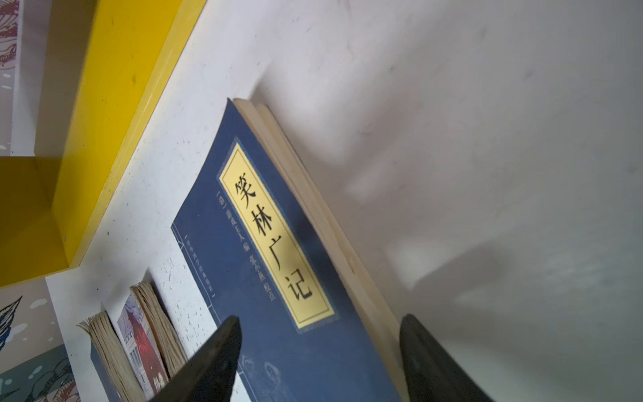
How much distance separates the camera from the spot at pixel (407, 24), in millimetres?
About 87 millimetres.
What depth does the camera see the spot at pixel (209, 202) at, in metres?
0.147 metres, roughly.
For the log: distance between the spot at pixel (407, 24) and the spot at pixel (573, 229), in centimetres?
About 8.7 centimetres, straight-line.
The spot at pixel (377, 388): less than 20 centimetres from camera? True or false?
true
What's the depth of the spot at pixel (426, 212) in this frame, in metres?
0.093 metres, roughly.
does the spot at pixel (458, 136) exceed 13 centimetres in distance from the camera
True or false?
false
